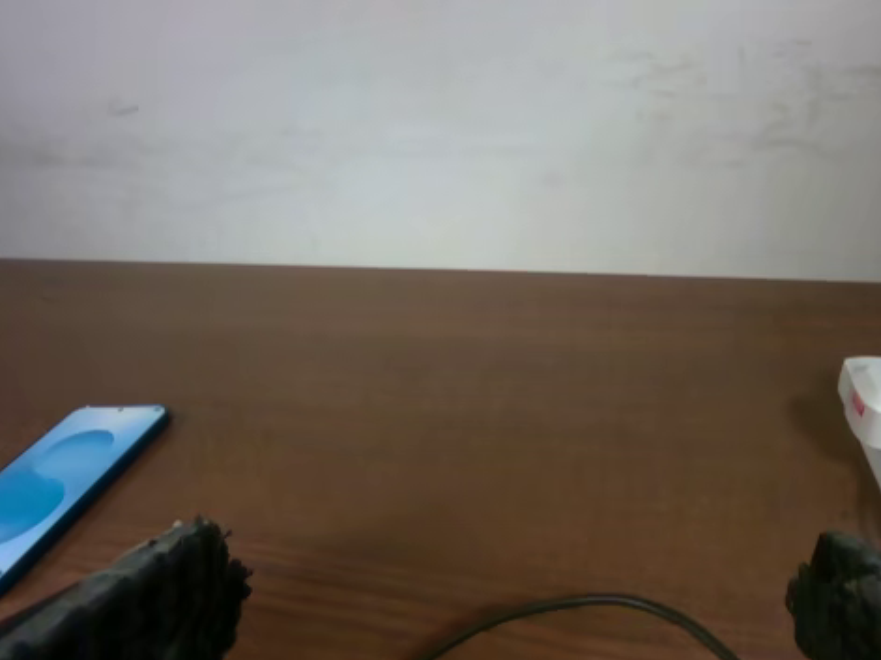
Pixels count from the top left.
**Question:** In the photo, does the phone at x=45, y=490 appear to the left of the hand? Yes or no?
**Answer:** Yes.

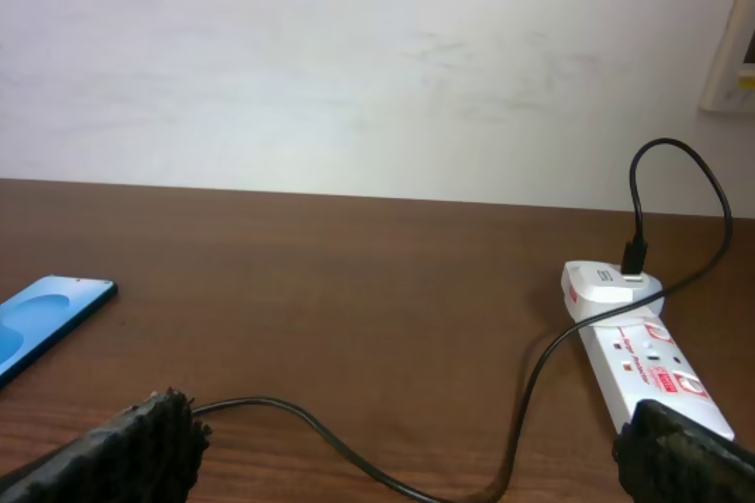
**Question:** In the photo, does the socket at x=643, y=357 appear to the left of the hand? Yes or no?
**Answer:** No.

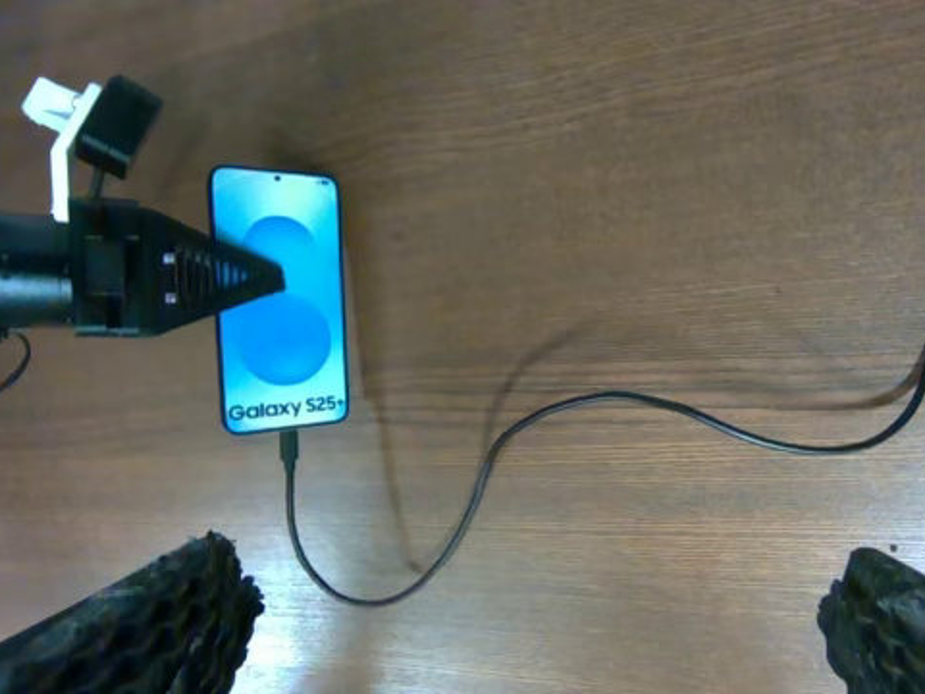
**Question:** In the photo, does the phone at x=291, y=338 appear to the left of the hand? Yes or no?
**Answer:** Yes.

